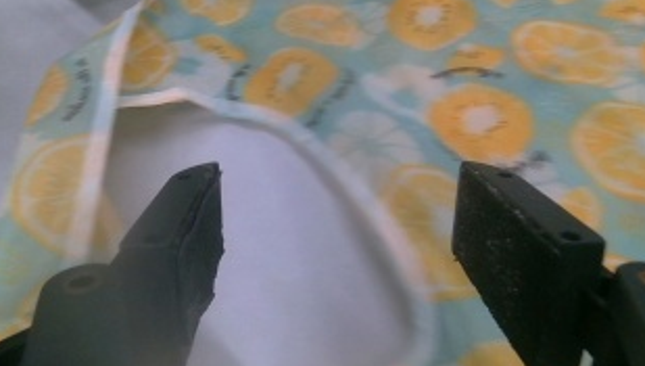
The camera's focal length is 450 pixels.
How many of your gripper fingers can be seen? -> Two
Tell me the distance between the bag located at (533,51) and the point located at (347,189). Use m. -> approx 0.122 meters
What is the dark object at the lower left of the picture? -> One of your gripper fingers
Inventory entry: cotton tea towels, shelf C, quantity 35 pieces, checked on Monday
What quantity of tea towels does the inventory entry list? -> 35 pieces
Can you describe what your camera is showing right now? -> My two dark gripper fingers are in front of a light blue-green fabric item printed with yellow and orange fruit slices, which has a pale edge around an opening showing a plain whitish area.
